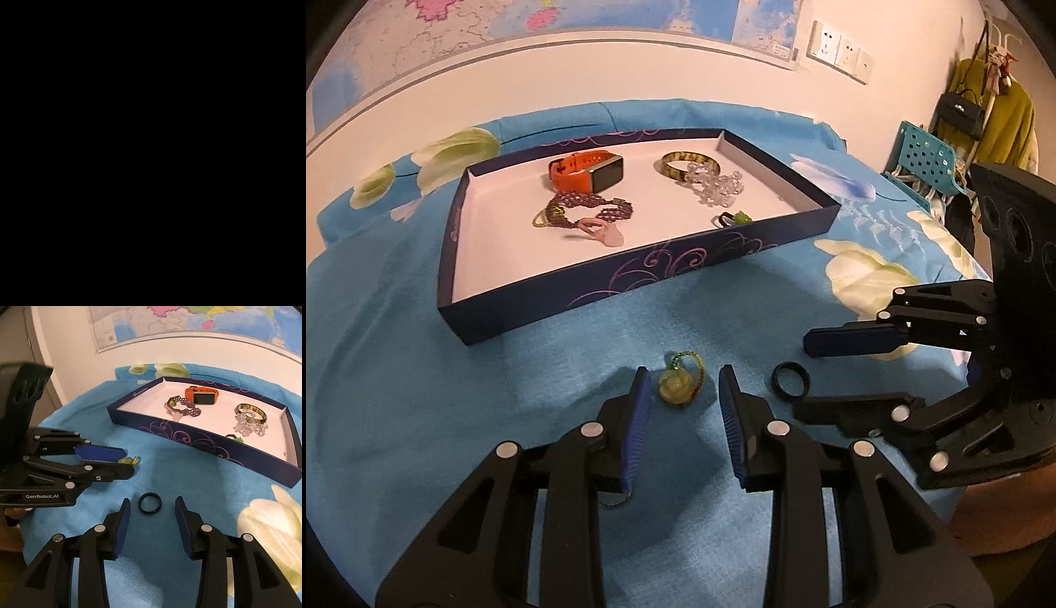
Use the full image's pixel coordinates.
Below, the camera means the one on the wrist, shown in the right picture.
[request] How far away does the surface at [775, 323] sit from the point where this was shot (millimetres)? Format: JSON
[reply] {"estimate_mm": 163}
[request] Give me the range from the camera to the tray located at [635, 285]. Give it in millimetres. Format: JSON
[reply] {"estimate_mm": 161}
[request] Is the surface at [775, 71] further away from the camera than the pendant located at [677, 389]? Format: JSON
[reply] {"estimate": true}
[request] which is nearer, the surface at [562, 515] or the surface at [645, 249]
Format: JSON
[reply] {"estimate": "surface at [562, 515]"}
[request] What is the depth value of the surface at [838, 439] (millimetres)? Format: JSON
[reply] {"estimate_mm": 119}
